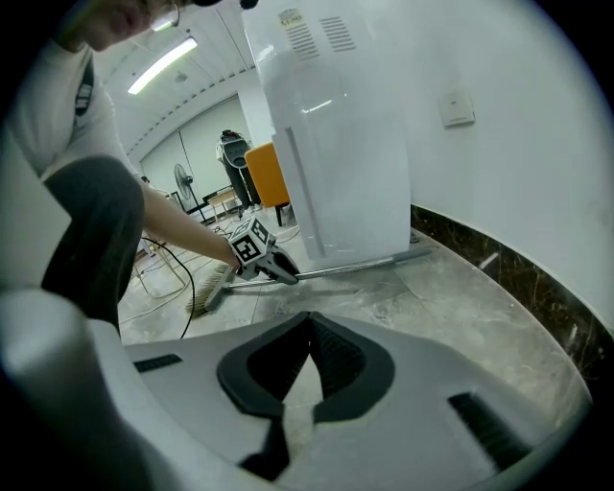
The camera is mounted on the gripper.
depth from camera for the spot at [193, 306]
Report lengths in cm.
Somewhere near 41.6 cm.
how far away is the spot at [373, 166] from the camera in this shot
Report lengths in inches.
Looks like 10.9 in.
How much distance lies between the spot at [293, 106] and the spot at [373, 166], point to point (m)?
Around 0.217 m.
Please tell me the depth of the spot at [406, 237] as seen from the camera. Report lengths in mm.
It's 336 mm away.
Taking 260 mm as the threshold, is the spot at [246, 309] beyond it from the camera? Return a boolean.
true
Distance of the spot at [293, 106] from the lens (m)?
That's 0.243 m.
